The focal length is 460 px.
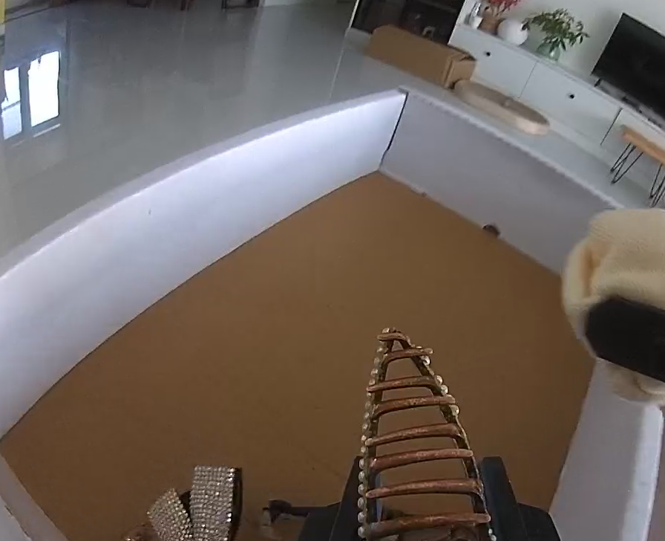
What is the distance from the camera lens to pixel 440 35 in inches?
120.09

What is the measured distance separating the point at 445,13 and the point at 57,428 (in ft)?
11.54

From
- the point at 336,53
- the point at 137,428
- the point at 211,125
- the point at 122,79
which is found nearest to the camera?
the point at 137,428

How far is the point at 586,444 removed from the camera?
0.25m

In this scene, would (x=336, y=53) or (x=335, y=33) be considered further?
(x=335, y=33)

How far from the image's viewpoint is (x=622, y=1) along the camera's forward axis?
88.15 inches

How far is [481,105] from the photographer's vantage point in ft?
8.66

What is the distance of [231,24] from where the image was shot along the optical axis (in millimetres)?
3284

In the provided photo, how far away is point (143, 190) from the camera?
276 millimetres

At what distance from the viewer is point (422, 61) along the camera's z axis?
9.170ft

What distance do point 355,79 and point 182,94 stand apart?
1029 millimetres

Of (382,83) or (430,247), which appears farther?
(382,83)

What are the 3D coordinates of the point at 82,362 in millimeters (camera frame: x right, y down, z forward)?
(-168, 51, 267)

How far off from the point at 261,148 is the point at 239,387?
0.18 m

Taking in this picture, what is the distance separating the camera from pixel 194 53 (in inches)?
103.30

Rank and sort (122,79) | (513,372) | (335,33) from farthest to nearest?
1. (335,33)
2. (122,79)
3. (513,372)

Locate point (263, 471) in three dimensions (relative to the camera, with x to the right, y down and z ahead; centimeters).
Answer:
(-4.2, 10.9, 23.6)

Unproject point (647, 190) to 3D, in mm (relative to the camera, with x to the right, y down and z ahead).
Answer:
(1981, -617, 2432)

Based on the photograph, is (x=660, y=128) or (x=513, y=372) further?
(x=660, y=128)

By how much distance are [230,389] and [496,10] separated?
3400mm

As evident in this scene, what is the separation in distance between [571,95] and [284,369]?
9.894 feet

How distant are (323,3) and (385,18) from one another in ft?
3.86

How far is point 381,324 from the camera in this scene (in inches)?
13.32
